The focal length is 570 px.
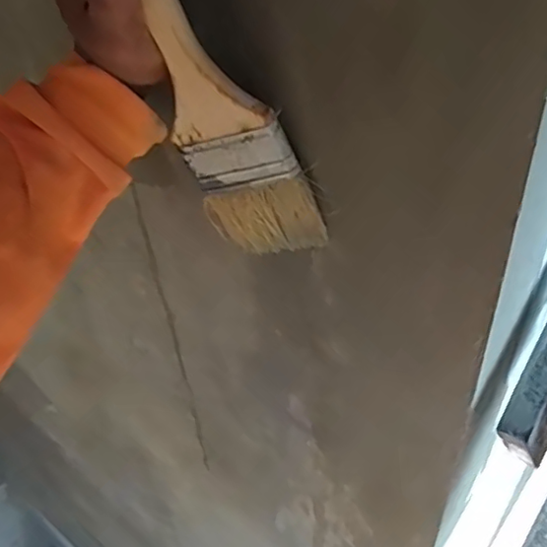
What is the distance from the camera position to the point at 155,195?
0.434 metres

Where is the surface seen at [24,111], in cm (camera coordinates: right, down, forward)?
(-12.4, -8.1, 30.2)

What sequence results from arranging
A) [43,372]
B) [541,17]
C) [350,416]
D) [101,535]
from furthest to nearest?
[101,535], [43,372], [350,416], [541,17]

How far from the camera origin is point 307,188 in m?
0.310

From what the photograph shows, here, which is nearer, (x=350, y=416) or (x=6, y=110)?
(x=6, y=110)

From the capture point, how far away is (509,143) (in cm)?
22.0

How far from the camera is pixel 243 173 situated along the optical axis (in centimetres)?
31.3

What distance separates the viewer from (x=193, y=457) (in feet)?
2.522

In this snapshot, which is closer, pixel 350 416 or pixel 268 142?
pixel 268 142

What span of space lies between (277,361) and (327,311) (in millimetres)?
97

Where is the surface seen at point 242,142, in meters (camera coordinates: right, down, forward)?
(-0.015, -0.067, 0.299)

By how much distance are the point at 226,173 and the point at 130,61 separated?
7.2 cm

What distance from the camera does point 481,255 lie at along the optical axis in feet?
0.838

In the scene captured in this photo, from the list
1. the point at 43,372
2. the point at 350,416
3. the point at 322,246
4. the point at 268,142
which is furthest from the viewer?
the point at 43,372

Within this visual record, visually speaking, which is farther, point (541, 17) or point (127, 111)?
point (127, 111)

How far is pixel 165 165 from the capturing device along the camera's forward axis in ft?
1.317

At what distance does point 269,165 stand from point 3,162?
13.4 centimetres

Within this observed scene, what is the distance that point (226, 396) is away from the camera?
0.556 m

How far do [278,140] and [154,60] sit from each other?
69 millimetres

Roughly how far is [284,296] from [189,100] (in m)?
0.155

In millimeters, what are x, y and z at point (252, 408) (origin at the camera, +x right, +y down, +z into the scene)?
(-18, 124, 523)

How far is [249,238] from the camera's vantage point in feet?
1.120

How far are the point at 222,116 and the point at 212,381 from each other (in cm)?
33.2
